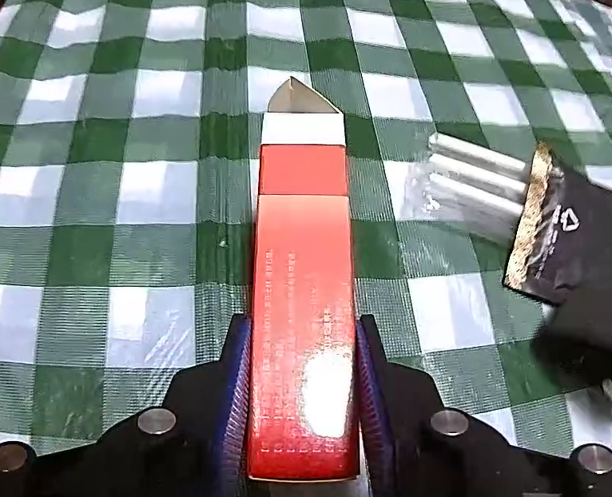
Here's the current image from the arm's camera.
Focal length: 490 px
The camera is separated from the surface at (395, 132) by 22.8cm.
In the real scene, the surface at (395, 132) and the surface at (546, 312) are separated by 10.9cm, point to point.
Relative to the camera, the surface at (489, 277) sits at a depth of 19.7cm.
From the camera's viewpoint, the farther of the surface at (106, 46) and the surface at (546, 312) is the surface at (106, 46).
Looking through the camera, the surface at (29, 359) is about 15.5cm away.
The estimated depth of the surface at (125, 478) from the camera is 6.7cm.
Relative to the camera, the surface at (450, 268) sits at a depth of 19.7cm.
